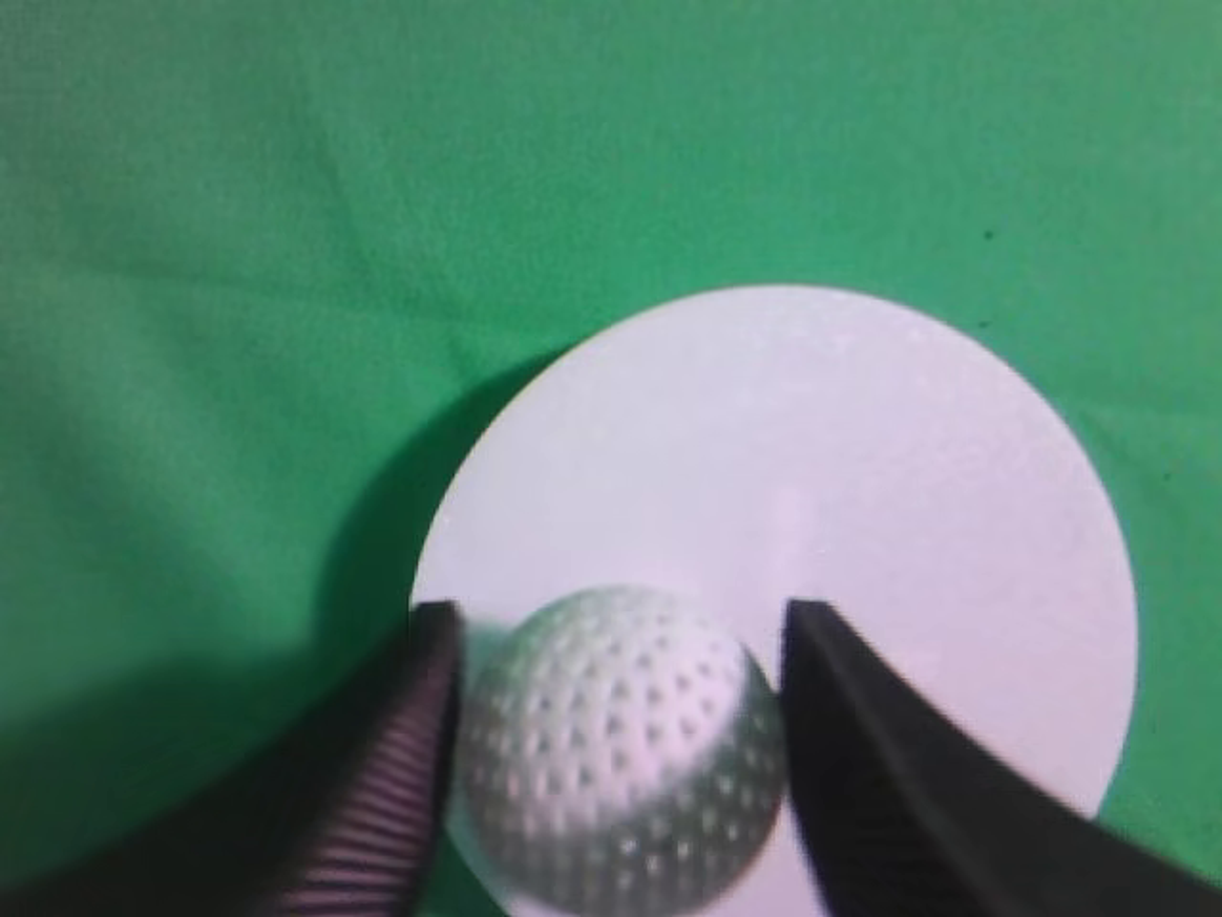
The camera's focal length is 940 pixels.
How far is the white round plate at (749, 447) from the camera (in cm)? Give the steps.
Physical span ~ 11.0 cm
Edge pixels: (505, 412), (1135, 603)
Span in the image = sqrt((1135 - 505)**2 + (603 - 412)**2) = 658 px
Depth = focal length * physical span / span in the image = 940 * 11.0 / 658 = 15.7 cm
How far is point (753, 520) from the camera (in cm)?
16.2
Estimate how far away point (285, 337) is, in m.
0.180
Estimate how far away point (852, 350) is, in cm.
15.9
